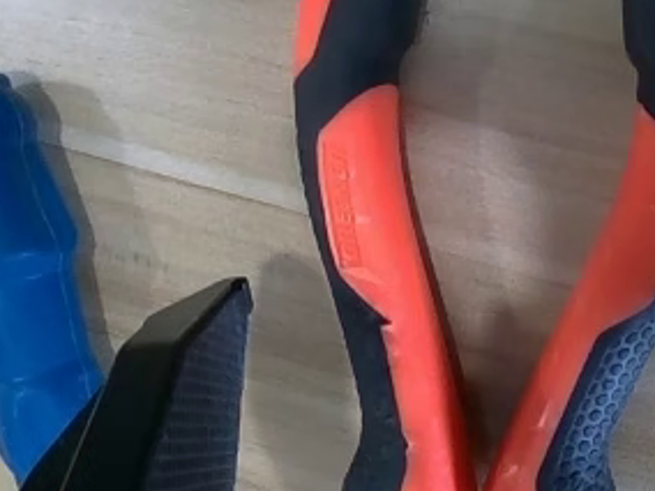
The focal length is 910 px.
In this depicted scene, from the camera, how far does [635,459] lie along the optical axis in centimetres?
12.9

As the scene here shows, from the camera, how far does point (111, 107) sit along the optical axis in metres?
0.153

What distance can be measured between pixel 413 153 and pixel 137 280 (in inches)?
2.07

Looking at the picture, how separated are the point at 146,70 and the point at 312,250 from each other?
1.55 inches

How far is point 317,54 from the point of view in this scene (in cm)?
12.0

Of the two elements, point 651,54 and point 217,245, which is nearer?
point 651,54

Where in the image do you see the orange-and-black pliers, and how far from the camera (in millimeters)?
[423,360], 123 millimeters

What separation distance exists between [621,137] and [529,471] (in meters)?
0.048

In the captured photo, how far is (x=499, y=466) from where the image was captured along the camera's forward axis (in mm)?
125

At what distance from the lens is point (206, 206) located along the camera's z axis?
0.489 ft

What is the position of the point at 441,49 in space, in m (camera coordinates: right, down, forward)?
(0.017, -0.028, 0.130)

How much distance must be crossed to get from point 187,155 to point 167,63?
15 mm

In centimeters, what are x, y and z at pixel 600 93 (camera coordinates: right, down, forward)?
(3.8, -2.1, 12.3)

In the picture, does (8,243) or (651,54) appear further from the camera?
(8,243)

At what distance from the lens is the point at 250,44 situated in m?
0.142

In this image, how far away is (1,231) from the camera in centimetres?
14.7

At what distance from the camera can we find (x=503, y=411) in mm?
135
